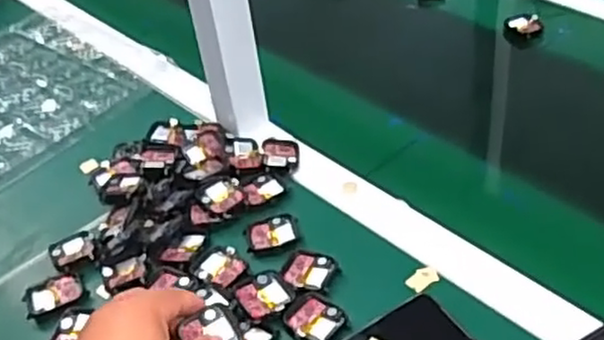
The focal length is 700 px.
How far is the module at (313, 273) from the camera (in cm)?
57.2
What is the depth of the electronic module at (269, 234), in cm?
60.7
